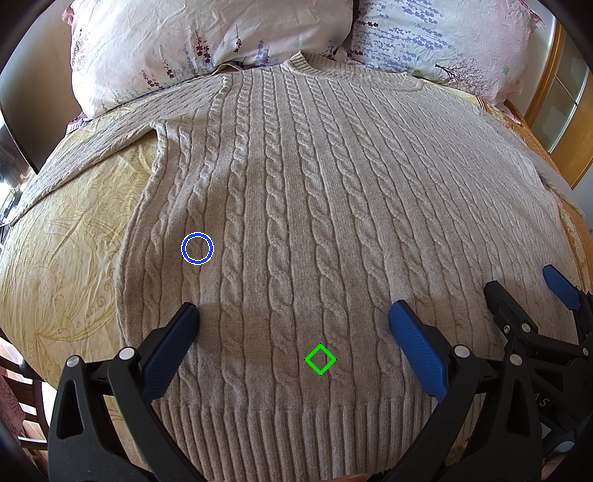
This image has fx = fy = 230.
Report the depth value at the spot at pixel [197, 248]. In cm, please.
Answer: 12.4 cm
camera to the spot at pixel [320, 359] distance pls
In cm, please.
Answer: 9.6 cm
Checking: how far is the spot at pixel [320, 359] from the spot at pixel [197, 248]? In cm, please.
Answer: 9.0 cm
